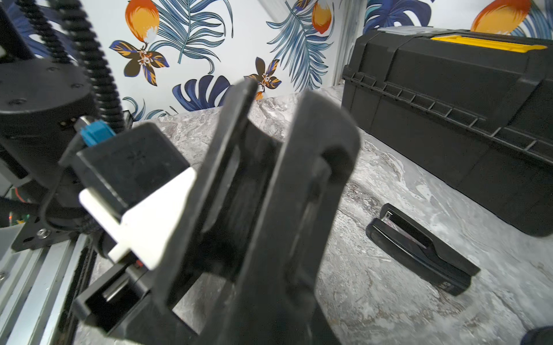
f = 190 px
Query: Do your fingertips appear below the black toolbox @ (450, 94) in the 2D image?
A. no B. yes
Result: B
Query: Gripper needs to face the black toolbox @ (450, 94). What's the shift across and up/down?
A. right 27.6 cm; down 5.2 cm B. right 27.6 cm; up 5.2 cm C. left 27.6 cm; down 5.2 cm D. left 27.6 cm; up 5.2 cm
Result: B
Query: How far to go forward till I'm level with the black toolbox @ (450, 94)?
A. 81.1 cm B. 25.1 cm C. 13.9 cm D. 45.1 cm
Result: B
